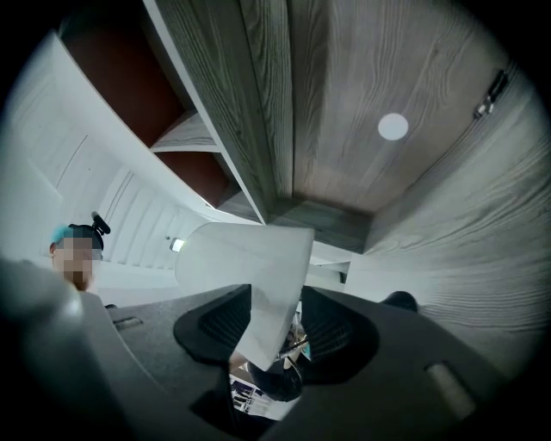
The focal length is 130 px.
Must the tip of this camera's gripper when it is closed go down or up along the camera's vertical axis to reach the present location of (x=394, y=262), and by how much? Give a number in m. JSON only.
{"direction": "down", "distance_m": 0.035}

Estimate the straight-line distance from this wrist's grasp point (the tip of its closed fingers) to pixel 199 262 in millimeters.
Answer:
87

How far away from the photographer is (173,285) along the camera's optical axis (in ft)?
5.738

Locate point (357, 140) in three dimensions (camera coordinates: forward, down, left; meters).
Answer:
(0.193, -0.149, -0.147)

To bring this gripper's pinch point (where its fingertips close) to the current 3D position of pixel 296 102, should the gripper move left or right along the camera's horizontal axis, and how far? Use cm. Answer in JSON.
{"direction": "right", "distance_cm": 3.9}

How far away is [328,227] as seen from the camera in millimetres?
410

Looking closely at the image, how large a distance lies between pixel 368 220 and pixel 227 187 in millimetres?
548

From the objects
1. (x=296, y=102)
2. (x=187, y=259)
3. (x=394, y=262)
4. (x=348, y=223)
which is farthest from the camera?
(x=348, y=223)

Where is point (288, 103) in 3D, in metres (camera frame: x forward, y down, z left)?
(0.171, -0.196, -0.019)

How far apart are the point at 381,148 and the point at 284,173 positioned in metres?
0.237

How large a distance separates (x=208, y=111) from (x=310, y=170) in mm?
262

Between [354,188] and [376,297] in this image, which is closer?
[376,297]

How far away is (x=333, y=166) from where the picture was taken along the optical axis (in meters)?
0.274

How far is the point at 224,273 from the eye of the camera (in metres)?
0.127

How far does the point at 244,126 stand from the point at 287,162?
160 mm

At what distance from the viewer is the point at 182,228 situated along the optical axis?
201.4 centimetres

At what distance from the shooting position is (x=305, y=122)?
0.653 feet

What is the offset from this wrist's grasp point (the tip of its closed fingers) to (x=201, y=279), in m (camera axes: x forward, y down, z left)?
(0.020, 0.011, 0.077)

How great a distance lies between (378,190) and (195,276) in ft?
1.336

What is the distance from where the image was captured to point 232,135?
144 mm

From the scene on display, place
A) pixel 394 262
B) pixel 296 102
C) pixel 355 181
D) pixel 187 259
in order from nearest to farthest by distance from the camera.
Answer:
pixel 187 259 < pixel 296 102 < pixel 394 262 < pixel 355 181

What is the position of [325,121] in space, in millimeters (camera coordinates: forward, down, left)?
(185, -173, -83)

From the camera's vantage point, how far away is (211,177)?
0.403 metres

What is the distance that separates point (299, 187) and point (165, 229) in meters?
2.252

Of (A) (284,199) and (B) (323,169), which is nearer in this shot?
(B) (323,169)

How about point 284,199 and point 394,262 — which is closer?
point 394,262

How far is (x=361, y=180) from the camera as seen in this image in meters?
0.276
